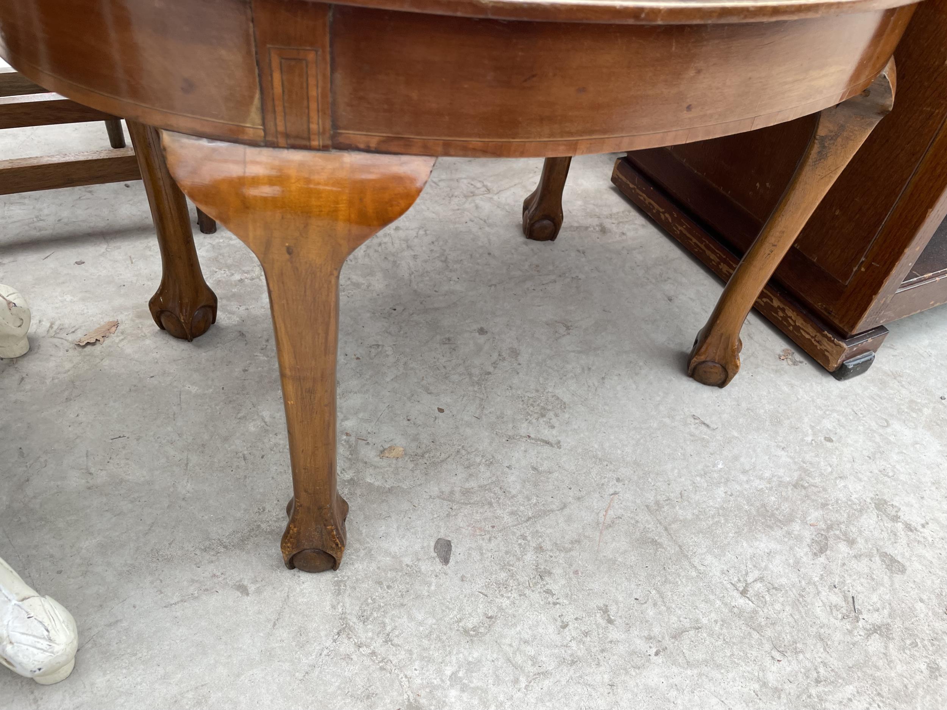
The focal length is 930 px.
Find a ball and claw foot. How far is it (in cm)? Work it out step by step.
Position in the image: (313, 555)
Opposite edges: (307, 571), (340, 495)
Span in the image = √((340 - 307)² + (571 - 495)²) = 83 px
True span ≈ 10.0 cm
Depth = focal length × true span / span in the image = 930 × 10.0 / 83 = 112.0 cm
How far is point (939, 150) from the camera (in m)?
1.316
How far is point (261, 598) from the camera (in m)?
1.099
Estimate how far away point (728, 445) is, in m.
1.397
